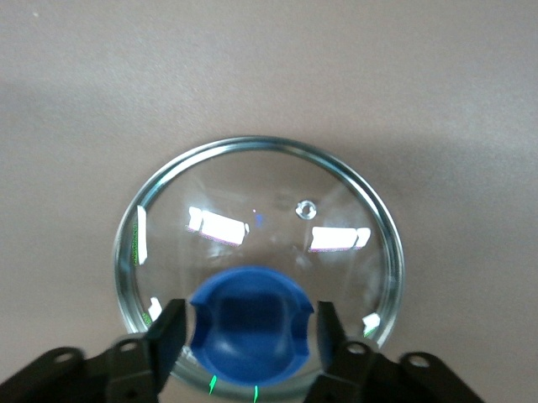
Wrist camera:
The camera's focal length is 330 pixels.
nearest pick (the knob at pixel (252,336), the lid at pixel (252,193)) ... knob
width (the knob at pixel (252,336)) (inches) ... 2.1
